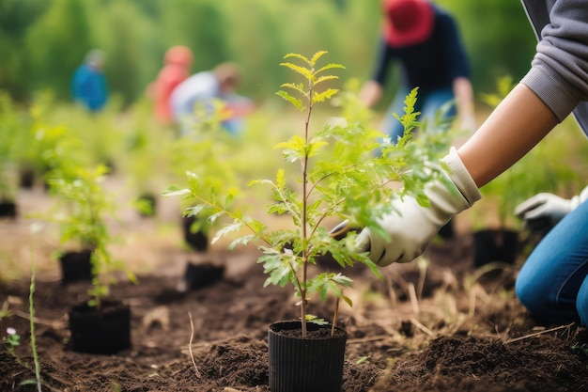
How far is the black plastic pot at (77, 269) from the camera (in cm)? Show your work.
Edge pixels: (74, 251), (74, 282)
Actual size ≈ 15.4 cm
Size in the image = 282 - 251 = 31 px
Focal length ≈ 550 px
Distance = focal length * actual size / size in the image = 550 * 15.4 / 31 = 273.2 cm
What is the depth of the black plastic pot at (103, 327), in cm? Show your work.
Edge pixels: (69, 327), (130, 327)
Actual size ≈ 21.3 cm
Size in the image = 130 - 69 = 61 px
Distance = focal length * actual size / size in the image = 550 * 21.3 / 61 = 192.0 cm
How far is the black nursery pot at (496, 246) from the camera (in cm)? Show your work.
Edge pixels: (473, 247), (518, 247)
Actual size ≈ 23.8 cm
Size in the image = 518 - 473 = 45 px
Distance = focal length * actual size / size in the image = 550 * 23.8 / 45 = 290.9 cm
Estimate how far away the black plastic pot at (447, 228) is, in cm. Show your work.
Edge pixels: (451, 219), (451, 239)
Actual size ≈ 14.0 cm
Size in the image = 239 - 219 = 20 px
Distance = focal length * actual size / size in the image = 550 * 14.0 / 20 = 385.0 cm
